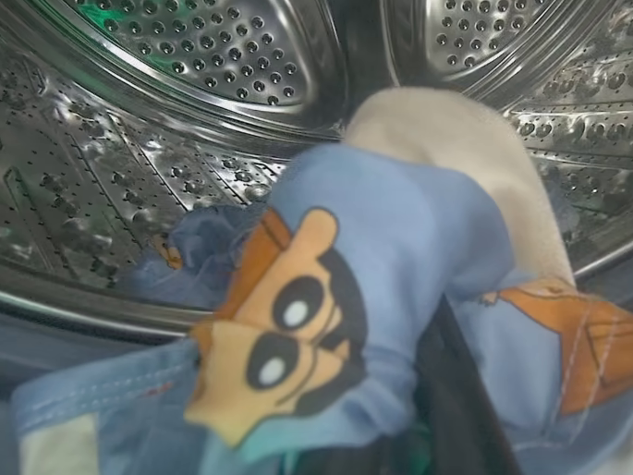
- depth at the steel drum near (151,26) (m): 0.386
- the spot at pixel (280,143) depth estimate (m): 0.442
- camera depth of the spot at pixel (367,45) (m): 0.375
- the spot at pixel (160,171) or the spot at pixel (556,122) in front: spot at pixel (556,122)
